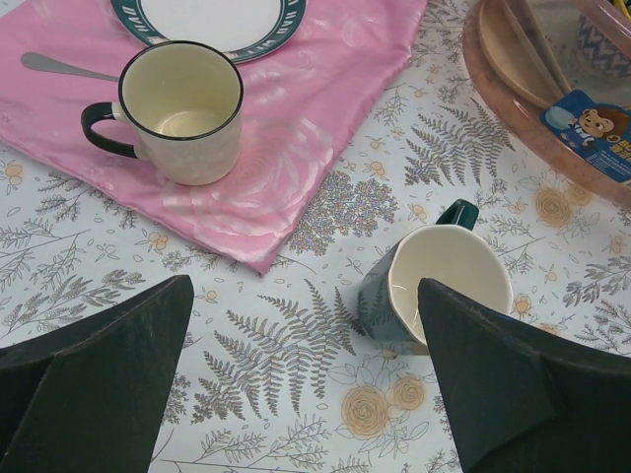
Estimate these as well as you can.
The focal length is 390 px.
Q: Which way should a wrist camera swing, right or left, to re-center its view from the mug at x=180, y=89 to the metal utensil at x=35, y=61?
A: left
Q: Should a hand pushing the metal utensil at x=35, y=61 toward the gripper rest on its right side, camera's view?
A: no
Q: In an upside-down mirrored copy of this picture, flipped only top to bottom, which half holds the mug at x=180, y=89: left or right?
A: left
